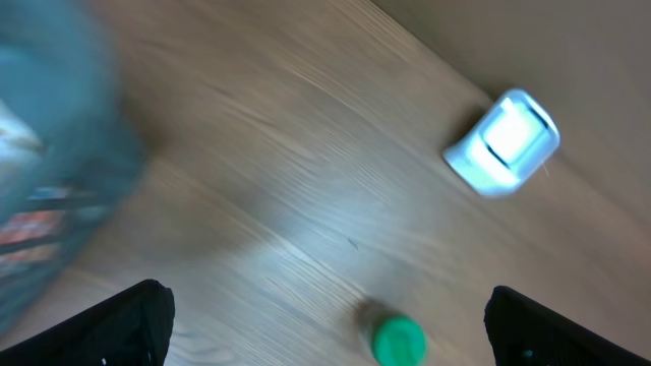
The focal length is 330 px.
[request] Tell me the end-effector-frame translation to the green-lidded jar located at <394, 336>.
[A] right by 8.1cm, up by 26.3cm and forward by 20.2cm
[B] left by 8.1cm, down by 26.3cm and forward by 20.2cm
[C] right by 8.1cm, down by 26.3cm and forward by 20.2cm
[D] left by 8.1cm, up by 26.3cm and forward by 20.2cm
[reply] [C] right by 8.1cm, down by 26.3cm and forward by 20.2cm
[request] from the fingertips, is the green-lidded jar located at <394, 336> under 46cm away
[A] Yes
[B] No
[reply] [A] Yes
